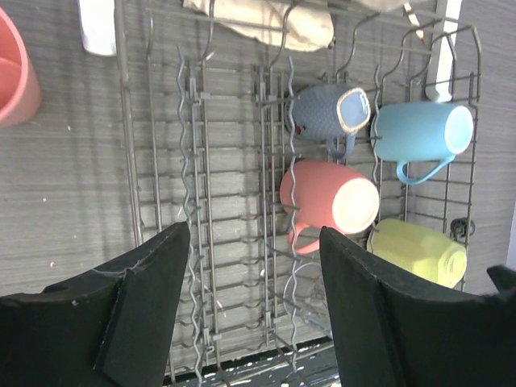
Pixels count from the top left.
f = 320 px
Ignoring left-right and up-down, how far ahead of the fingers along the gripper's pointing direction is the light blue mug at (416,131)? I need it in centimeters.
about 23.0 centimeters

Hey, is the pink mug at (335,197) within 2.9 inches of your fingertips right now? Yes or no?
no

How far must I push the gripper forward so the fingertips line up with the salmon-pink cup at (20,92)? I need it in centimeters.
about 7.9 centimeters

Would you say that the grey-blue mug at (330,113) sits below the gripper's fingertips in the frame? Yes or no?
no

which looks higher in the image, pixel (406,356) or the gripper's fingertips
the gripper's fingertips

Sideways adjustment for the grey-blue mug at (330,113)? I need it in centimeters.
right: 7.6 centimeters

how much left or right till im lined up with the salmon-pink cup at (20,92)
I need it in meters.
left: 0.136 meters

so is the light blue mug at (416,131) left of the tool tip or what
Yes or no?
no

